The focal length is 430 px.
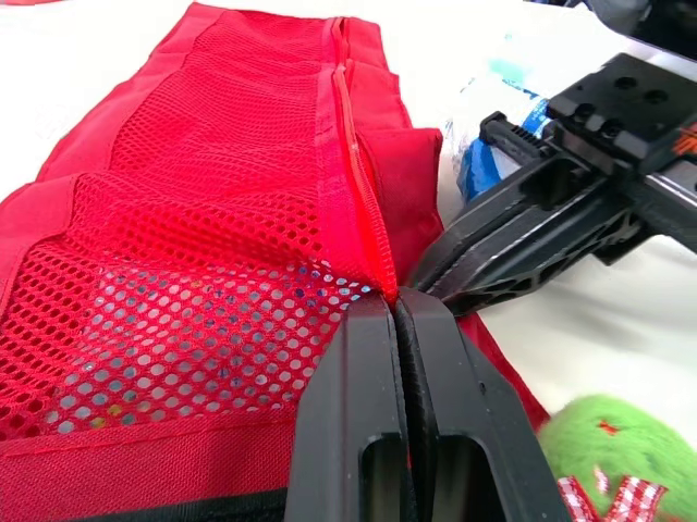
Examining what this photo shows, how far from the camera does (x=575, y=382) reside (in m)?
0.137

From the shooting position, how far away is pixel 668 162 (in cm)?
11.9

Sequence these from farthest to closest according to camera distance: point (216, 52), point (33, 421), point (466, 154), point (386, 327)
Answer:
1. point (216, 52)
2. point (466, 154)
3. point (33, 421)
4. point (386, 327)

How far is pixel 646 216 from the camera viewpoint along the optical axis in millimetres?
126

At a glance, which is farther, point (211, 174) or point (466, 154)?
point (466, 154)

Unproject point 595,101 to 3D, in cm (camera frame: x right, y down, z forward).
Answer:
(7.5, -4.9, 13.0)

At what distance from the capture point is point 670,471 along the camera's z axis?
0.334ft

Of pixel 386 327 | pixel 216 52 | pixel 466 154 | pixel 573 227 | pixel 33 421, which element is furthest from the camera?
pixel 216 52

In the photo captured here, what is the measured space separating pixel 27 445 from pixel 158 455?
2.9cm

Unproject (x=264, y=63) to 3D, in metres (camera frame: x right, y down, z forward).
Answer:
(-0.053, -0.121, 0.260)

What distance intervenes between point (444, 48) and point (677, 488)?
0.367 metres

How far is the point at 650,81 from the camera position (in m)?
0.127

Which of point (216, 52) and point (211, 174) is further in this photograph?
point (216, 52)

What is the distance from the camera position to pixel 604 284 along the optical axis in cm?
17.4

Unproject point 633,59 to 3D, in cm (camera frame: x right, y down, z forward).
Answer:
(8.9, -6.4, 13.4)

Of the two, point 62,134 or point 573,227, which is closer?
point 573,227

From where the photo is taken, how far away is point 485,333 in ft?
0.470

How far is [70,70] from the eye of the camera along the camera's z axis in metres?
0.276

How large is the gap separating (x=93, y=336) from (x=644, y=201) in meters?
0.158

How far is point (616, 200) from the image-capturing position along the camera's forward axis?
12.8 centimetres

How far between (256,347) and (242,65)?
207mm

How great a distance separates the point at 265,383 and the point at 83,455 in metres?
0.041

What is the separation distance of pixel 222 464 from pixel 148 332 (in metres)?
0.041
